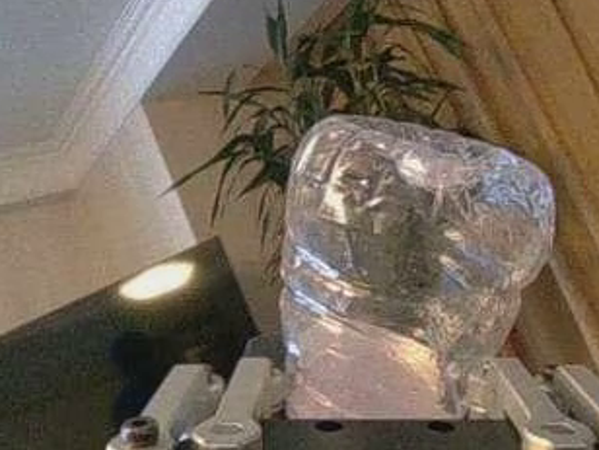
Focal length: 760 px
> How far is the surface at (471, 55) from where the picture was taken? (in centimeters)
It's roughly 256.4 centimeters from the lens.
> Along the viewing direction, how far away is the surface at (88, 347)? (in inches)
97.7 inches from the camera.
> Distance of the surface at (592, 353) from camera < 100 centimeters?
No.
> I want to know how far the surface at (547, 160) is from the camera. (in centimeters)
Somewhere near 236.5 centimeters.
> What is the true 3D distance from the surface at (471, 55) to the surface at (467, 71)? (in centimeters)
It comes to 5.7 centimeters.
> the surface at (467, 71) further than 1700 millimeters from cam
Yes.
